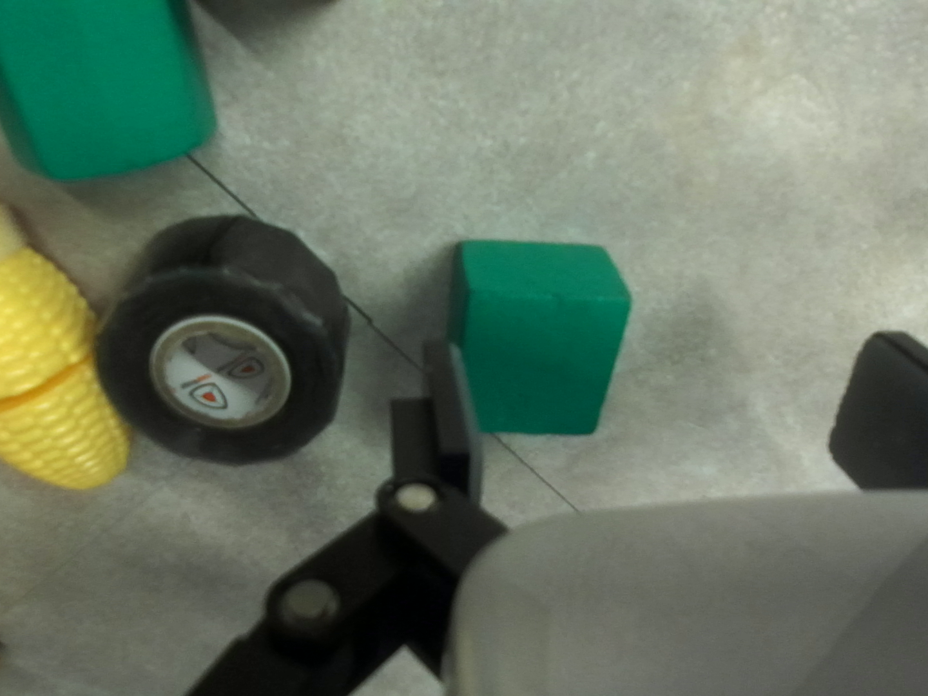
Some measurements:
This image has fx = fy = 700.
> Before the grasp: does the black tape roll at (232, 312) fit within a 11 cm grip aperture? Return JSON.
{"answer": true}
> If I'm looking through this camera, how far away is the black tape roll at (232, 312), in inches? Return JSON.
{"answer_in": 5.7}
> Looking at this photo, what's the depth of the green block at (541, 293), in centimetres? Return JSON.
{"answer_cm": 14.9}
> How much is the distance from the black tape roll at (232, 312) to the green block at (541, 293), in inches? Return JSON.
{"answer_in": 2.6}
